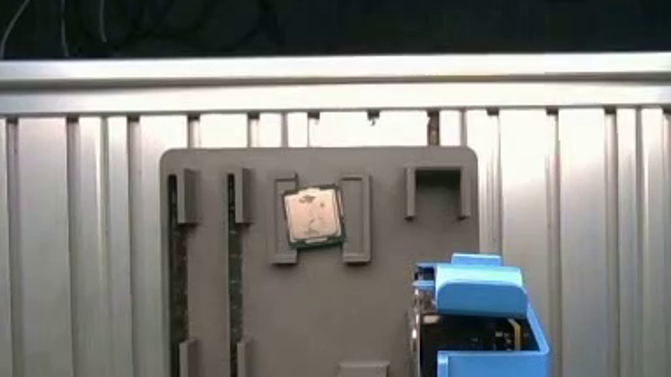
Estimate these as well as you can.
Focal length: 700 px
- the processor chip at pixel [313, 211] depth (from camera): 17 in
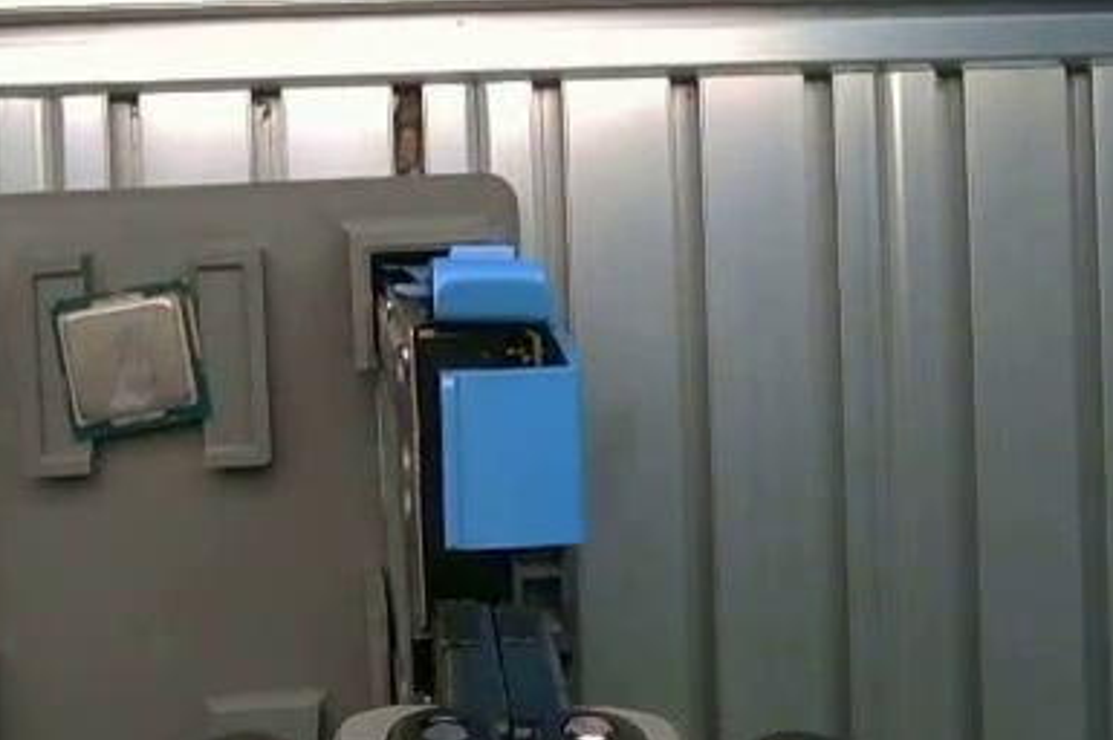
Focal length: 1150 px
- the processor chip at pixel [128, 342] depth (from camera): 12 in
